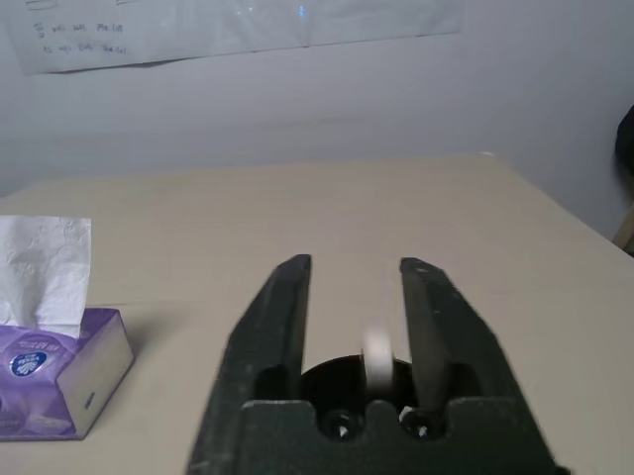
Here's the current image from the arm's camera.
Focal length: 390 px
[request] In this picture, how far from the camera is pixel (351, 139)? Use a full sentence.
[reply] Seen from the camera, pixel (351, 139) lies at a depth of 136cm.
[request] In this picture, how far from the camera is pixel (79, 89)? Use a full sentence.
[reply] Seen from the camera, pixel (79, 89) lies at a depth of 131cm.
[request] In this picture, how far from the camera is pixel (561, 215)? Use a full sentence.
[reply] Seen from the camera, pixel (561, 215) lies at a depth of 61cm.
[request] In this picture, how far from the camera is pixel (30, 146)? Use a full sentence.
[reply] Seen from the camera, pixel (30, 146) lies at a depth of 142cm.
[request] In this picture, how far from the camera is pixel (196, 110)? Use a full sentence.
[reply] Seen from the camera, pixel (196, 110) lies at a depth of 133cm.
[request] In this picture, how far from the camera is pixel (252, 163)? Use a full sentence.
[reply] Seen from the camera, pixel (252, 163) lies at a depth of 141cm.
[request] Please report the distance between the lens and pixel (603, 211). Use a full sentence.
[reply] The camera sees pixel (603, 211) at a depth of 145cm.
